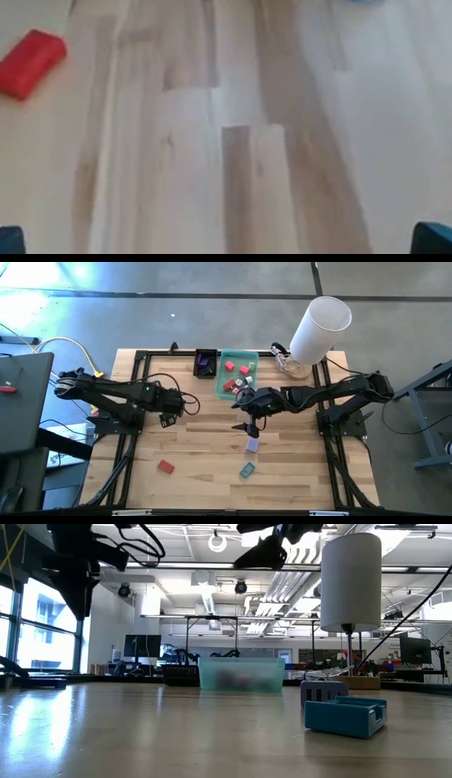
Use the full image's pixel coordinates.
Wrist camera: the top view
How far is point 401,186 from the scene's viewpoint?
36.6cm

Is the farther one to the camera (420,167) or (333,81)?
(333,81)

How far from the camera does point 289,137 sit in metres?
0.40

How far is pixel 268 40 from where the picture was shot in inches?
18.00

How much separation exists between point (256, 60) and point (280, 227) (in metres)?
0.15

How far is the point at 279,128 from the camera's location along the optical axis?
40.0 cm

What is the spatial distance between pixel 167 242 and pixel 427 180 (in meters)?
0.17

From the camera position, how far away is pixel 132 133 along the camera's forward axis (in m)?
0.40

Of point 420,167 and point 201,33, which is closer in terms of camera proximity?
point 420,167

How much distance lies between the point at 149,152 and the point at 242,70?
103 mm

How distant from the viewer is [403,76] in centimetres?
42.6

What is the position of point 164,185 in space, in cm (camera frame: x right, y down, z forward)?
(-4.2, 4.0, 37.4)

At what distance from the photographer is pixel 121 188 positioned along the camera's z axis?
373mm

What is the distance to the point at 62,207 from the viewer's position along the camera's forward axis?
366mm

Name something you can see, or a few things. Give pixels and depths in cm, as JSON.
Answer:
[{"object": "red block", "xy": [28, 65], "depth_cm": 42.9}]

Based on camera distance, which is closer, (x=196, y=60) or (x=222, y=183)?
(x=222, y=183)

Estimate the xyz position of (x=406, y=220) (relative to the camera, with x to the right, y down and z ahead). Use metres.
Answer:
(0.111, 0.058, 0.350)

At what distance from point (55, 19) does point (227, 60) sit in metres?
0.17
